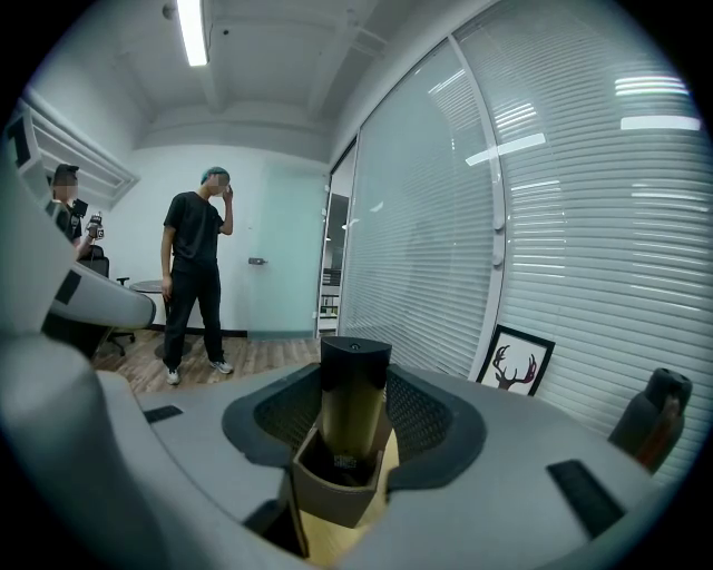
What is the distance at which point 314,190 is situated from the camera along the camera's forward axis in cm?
208.1

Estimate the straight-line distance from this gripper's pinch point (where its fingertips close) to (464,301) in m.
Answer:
0.505

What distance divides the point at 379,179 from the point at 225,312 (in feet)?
7.345

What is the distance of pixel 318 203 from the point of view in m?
2.124

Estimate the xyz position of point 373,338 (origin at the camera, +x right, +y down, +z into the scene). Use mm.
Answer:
(91, 319, 939)

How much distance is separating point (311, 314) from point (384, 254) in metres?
1.715

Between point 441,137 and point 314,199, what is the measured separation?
1903mm

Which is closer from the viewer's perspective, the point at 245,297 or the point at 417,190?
the point at 417,190

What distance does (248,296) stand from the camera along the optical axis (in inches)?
74.87

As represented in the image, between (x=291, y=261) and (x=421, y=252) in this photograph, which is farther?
(x=291, y=261)

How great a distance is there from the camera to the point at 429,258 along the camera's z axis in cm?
61.3

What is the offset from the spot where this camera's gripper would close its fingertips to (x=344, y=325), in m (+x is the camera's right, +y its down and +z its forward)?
(-0.098, 0.281, 1.205)

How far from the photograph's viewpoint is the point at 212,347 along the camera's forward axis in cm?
116.1

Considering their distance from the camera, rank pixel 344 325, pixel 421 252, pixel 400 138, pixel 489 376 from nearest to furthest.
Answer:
pixel 489 376
pixel 421 252
pixel 400 138
pixel 344 325

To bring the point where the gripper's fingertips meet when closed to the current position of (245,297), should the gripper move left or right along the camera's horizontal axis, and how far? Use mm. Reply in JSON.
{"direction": "left", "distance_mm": 1405}

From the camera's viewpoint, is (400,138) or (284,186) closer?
(400,138)

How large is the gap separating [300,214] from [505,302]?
2.253m

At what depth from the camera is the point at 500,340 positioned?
1.130ft

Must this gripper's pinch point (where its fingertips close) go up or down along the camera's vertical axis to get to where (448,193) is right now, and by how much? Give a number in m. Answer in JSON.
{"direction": "up", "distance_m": 0.385}

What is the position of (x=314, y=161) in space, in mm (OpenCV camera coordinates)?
(-608, -1716, 2026)

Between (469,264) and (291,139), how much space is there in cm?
273.0

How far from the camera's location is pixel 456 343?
489 millimetres

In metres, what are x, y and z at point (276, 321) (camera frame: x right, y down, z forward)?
(-1.077, 0.498, 2.081)

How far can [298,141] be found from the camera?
6.201ft

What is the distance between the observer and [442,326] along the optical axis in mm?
543

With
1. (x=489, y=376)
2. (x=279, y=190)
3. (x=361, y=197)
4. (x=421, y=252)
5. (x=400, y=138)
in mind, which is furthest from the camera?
(x=279, y=190)

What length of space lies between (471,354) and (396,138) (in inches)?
44.69
